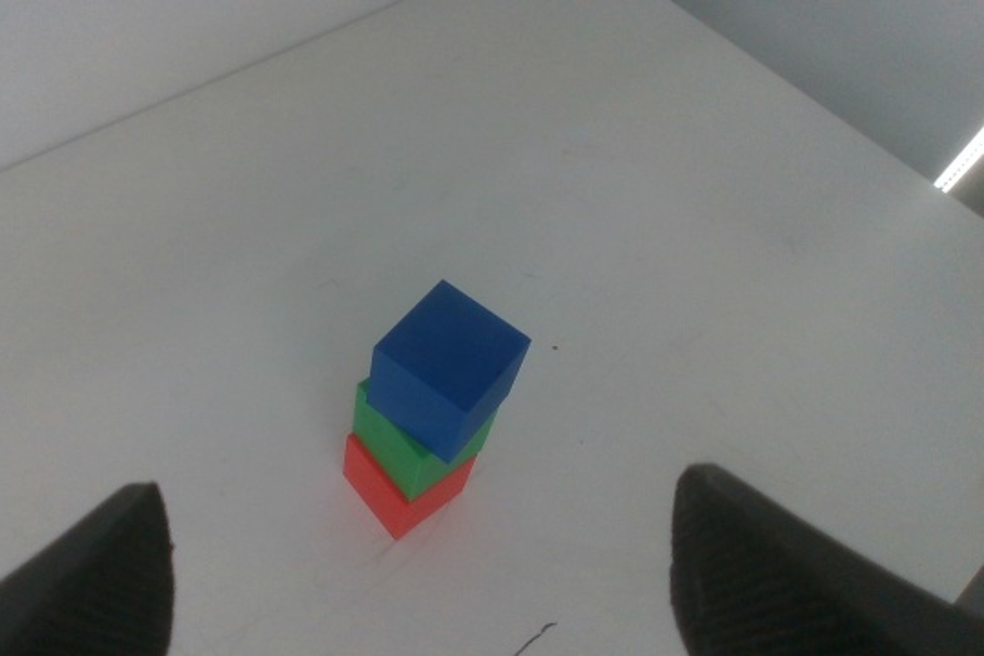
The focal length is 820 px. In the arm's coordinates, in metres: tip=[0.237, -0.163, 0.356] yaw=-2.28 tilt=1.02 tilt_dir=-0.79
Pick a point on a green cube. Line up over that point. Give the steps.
Green cube: pixel (414, 467)
Where the gripper would land: below the image
Gap right in the image ≈ 0.028 m
Gap up in the image ≈ 0.136 m
Image right, in the arm's axes = (cos(yaw), sin(yaw)) = (cos(-2.28), sin(-2.28)) = (-0.651, -0.759)
Image up, in the arm's axes = (-sin(yaw), cos(yaw)) = (0.759, -0.651)
Move = gap right * image right + gap up * image up = 0.028 * (-0.651, -0.759) + 0.136 * (0.759, -0.651) = (0.085, -0.110) m
Goal = tip + move = (0.237, -0.163) + (0.085, -0.110) = (0.322, -0.273) m
Length of the move = sqrt(0.085^2 + (-0.110)^2) = 0.139 m
Already lined up (within 0.02 m)? 0.139 >= 0.02, so no
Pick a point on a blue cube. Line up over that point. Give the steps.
Blue cube: pixel (447, 356)
Where the gripper would land: below the image
Gap right in the image ≈ 0.036 m
Gap up in the image ≈ 0.158 m
Image right, in the arm's axes = (cos(yaw), sin(yaw)) = (cos(-2.28), sin(-2.28)) = (-0.651, -0.759)
Image up, in the arm's axes = (-sin(yaw), cos(yaw)) = (0.759, -0.651)
Move = gap right * image right + gap up * image up = 0.036 * (-0.651, -0.759) + 0.158 * (0.759, -0.651) = (0.096, -0.130) m
Goal = tip + move = (0.237, -0.163) + (0.096, -0.130) = (0.333, -0.293) m
Length of the move = sqrt(0.096^2 + (-0.130)^2) = 0.162 m
Already lined up (within 0.02 m)? 0.162 >= 0.02, so no
